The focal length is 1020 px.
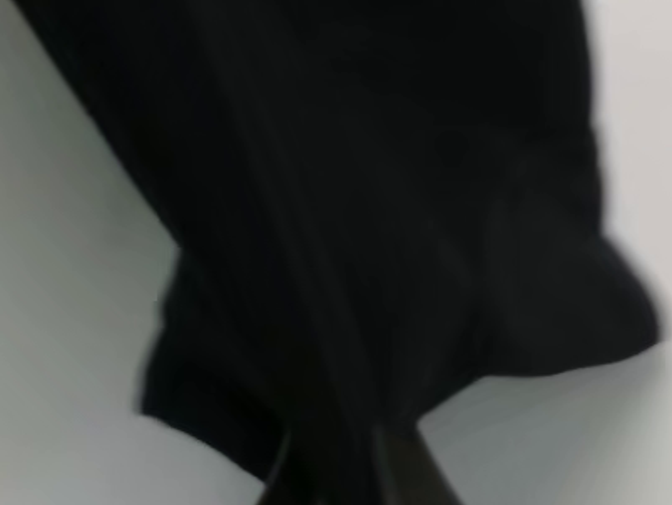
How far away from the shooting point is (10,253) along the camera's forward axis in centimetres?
31.0

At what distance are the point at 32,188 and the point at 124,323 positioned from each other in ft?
0.166

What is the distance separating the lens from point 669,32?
1.180 feet

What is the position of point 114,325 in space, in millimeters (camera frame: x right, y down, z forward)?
(-69, 23, 319)

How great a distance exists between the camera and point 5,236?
0.310 metres

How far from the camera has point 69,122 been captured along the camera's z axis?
312 millimetres

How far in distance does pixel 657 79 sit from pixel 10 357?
0.776ft

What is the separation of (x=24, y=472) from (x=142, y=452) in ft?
0.117

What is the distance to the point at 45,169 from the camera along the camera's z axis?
1.023ft

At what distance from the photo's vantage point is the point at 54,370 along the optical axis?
315 mm

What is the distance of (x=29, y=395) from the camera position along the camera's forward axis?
0.314m

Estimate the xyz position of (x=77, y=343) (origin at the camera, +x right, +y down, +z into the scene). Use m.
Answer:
(-0.080, 0.028, 0.317)

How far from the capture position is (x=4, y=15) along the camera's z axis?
308 millimetres

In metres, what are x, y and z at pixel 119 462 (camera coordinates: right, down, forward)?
(-0.067, 0.065, 0.322)

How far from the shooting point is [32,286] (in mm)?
312

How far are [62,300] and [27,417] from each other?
0.120 ft
